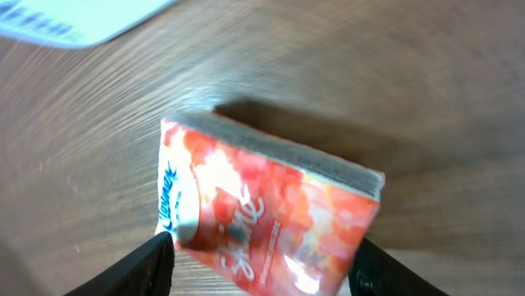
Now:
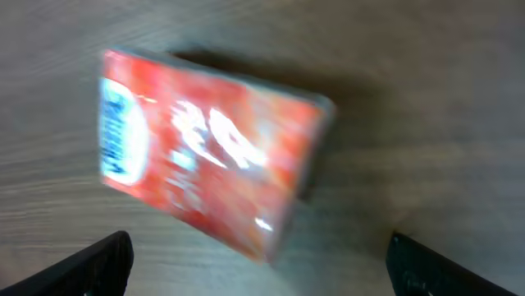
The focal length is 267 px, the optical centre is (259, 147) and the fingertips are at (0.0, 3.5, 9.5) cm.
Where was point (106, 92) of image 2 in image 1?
[164, 162]
